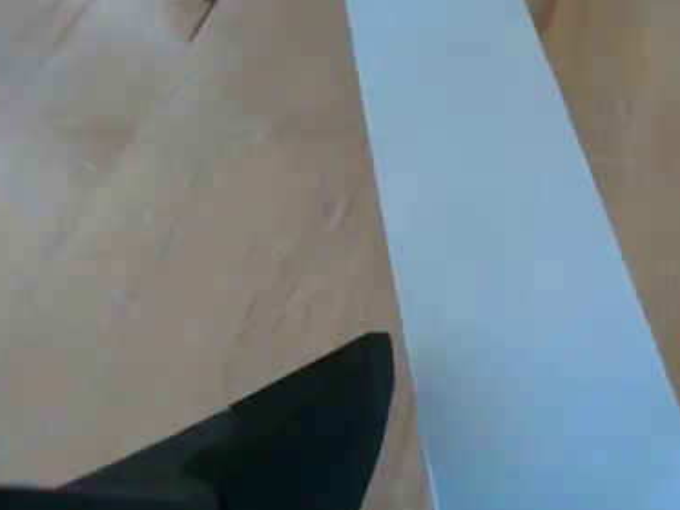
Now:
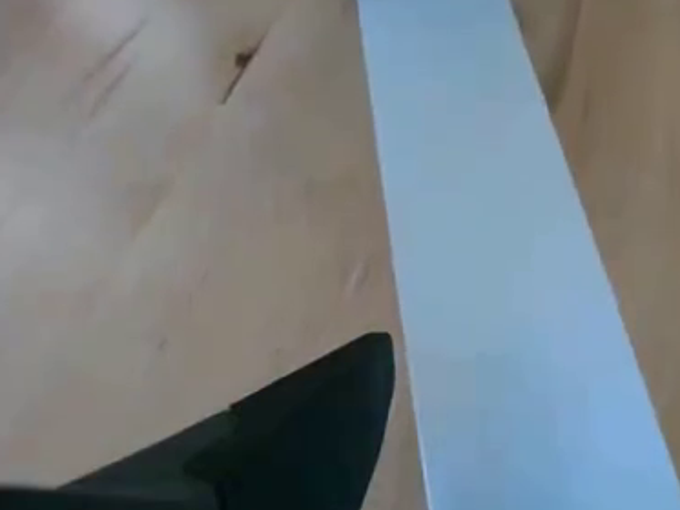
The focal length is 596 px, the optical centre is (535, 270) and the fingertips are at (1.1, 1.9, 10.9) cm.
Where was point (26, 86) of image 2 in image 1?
out of view
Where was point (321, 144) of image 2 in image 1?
[299, 81]
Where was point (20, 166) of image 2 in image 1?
out of view
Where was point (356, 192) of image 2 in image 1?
[337, 129]
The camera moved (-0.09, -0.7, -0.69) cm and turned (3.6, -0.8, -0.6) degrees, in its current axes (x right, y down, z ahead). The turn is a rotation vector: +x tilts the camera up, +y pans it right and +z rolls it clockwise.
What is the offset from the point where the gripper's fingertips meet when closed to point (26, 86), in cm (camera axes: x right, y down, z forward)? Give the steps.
Match in image 1: out of view, so can't triangulate
Depth by eye ~ 23.1 cm
Right of the camera ~ -20.0 cm
Down from the camera ~ -7.2 cm
From the fingertips = (right, down, depth) - fingertips = (-20.0, -7.2, 23.1) - (1.1, 1.9, 10.9) = (-21.1, -9.1, 12.2) cm
Between the fingers? no
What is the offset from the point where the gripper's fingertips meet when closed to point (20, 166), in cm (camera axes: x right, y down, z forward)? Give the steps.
Match in image 1: out of view, so can't triangulate
Depth by eye ~ 21.1 cm
Right of the camera ~ -18.5 cm
Down from the camera ~ -3.7 cm
From the fingertips = (right, down, depth) - fingertips = (-18.5, -3.7, 21.1) - (1.1, 1.9, 10.9) = (-19.6, -5.6, 10.2) cm
Between the fingers? no
